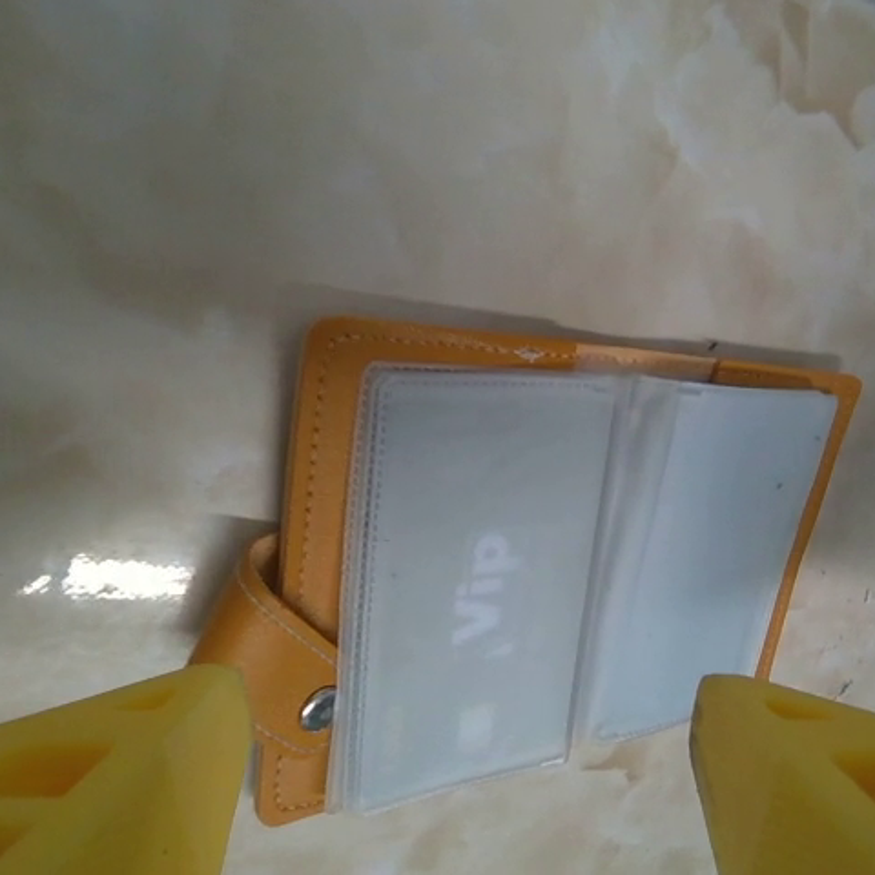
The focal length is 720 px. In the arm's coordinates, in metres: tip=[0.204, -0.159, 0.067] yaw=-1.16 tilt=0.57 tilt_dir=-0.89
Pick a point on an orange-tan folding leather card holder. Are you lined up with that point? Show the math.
Orange-tan folding leather card holder: at (540, 533)
Going straight down, the gripper lands at: (333, 560)
Offset right in the image ≈ 0.044 m
Offset up in the image ≈ -0.003 m
Image right, in the arm's axes = (cos(yaw), sin(yaw)) = (cos(-1.16), sin(-1.16)) = (0.399, -0.917)
Image up, in the arm's axes = (-sin(yaw), cos(yaw)) = (0.917, 0.399)
Move = offset right * image right + offset up * image up = 0.044 * (0.399, -0.917) + (-0.003) * (0.917, 0.399) = (0.015, -0.042) m
New position = tip + move = (0.204, -0.159) + (0.015, -0.042) = (0.219, -0.201) m
Length of the move = sqrt(0.015^2 + (-0.042)^2) = 0.045 m
Lined up (within 0.02 m)? 0.045 >= 0.02, so no
